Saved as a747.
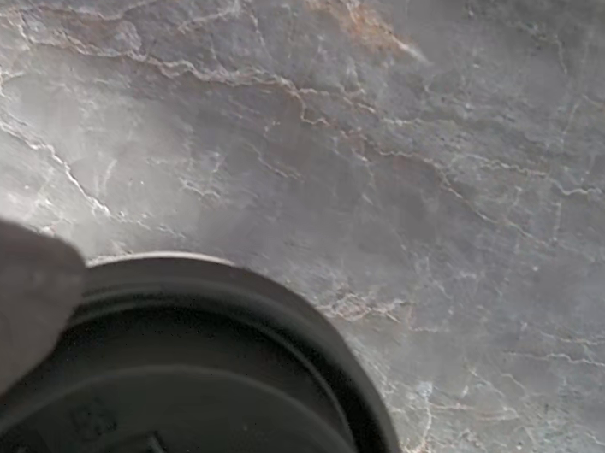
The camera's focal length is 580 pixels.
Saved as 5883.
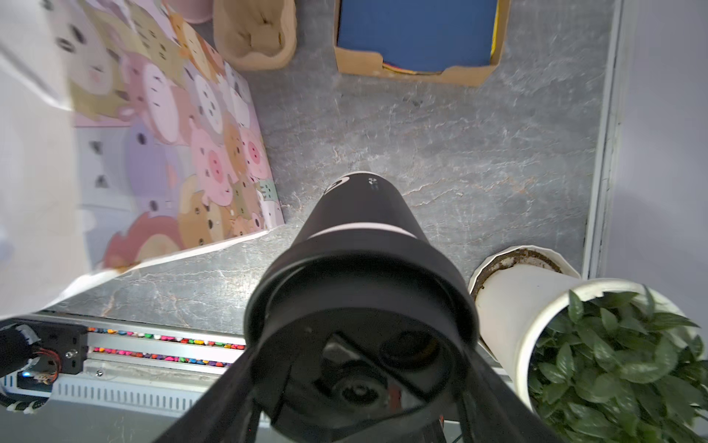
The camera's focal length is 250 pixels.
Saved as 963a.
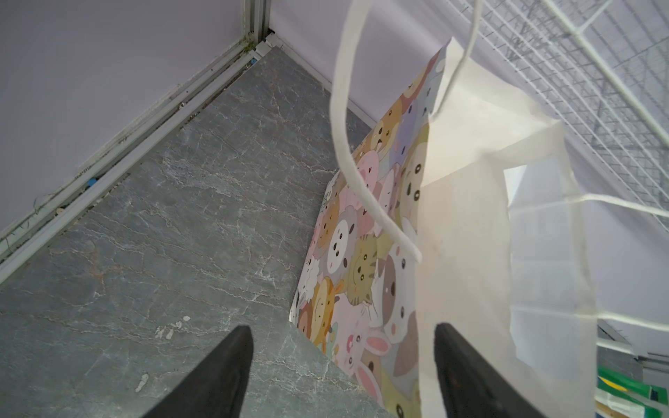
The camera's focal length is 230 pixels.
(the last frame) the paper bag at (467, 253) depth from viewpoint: 237 millimetres.
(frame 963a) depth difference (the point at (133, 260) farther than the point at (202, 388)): 221 millimetres.
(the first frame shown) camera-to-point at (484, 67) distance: 229 millimetres.
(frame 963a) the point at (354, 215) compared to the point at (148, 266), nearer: The point at (354, 215).
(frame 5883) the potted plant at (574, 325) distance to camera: 230 millimetres.
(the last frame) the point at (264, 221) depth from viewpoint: 349 millimetres.
